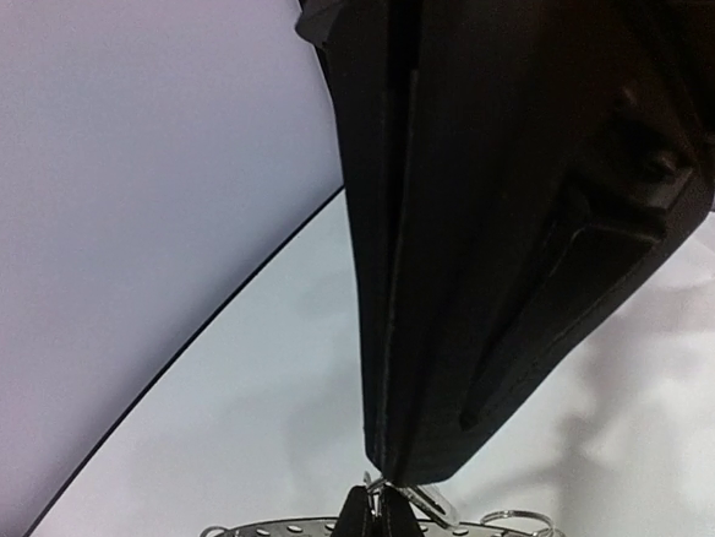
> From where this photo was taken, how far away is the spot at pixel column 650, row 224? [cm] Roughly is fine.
about 6 centimetres
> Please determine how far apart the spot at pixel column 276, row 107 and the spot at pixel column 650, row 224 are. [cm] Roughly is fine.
about 68 centimetres
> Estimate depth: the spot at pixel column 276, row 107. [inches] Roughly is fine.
about 26 inches
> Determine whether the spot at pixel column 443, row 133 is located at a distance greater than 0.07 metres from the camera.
no
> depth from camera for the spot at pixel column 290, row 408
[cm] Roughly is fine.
about 43 centimetres
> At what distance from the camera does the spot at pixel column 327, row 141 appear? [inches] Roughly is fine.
about 30 inches
